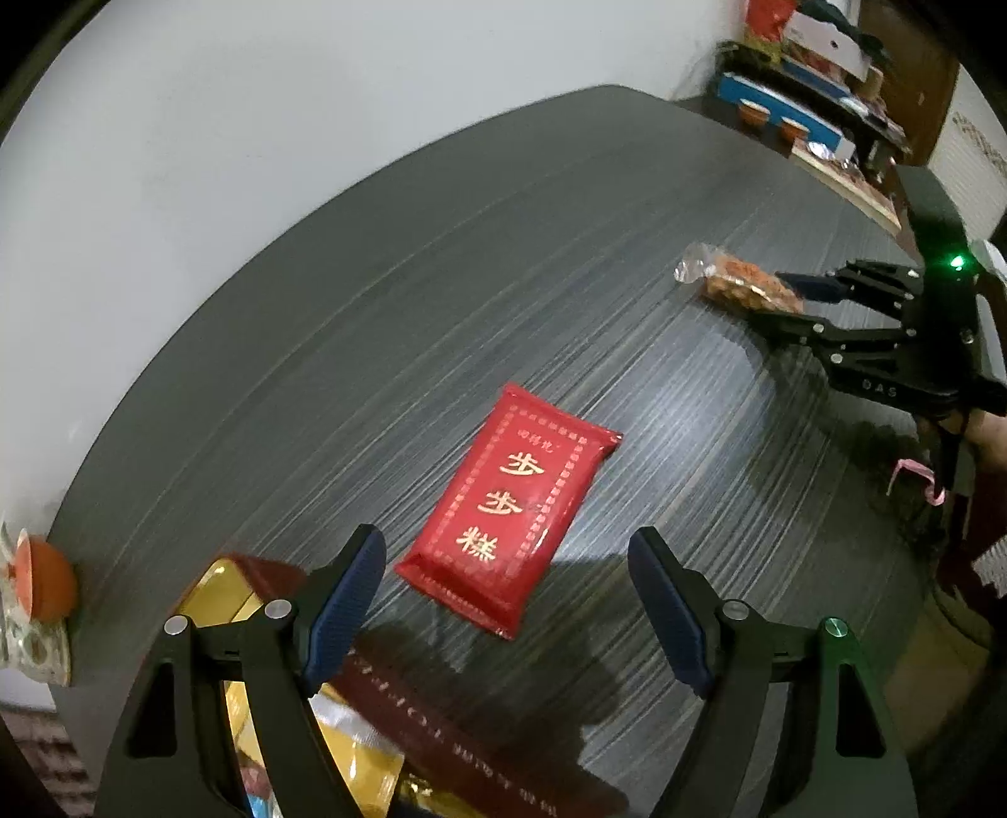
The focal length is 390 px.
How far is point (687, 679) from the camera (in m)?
0.062
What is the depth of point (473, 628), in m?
0.155
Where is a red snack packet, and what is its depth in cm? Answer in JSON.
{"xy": [491, 538], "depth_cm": 15.8}
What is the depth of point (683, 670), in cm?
6.5
